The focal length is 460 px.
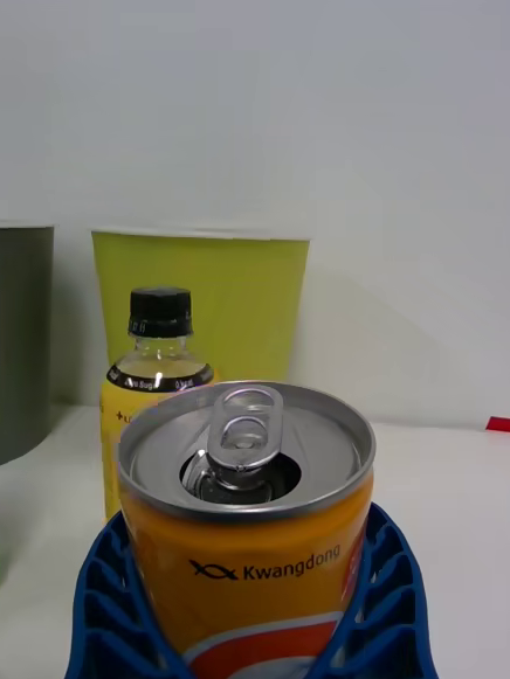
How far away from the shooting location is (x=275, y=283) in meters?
0.373

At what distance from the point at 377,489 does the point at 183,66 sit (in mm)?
460

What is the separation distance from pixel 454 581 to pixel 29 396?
406 mm

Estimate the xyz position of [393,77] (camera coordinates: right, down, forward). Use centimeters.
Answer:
(13.9, -26.3, 46.4)

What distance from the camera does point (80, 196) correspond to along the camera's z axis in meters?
0.501

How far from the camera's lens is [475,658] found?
266 millimetres

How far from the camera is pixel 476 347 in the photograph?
54.3 centimetres

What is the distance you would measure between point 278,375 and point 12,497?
0.258 meters

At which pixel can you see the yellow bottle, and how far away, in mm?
[158, 361], 223 mm

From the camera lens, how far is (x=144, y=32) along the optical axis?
45.7 centimetres

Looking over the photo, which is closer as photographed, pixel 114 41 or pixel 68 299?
pixel 114 41

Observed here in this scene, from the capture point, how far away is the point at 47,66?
0.465m

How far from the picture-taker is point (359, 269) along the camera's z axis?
0.519m

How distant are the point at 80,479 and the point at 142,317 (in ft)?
0.890

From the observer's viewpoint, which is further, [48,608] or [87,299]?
[87,299]

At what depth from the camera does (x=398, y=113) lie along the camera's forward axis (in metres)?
0.472

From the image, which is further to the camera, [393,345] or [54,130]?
[393,345]

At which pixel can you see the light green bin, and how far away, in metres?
(240, 302), 0.363 metres

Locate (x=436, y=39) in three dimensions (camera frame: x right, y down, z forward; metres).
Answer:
(0.178, -0.295, 0.454)
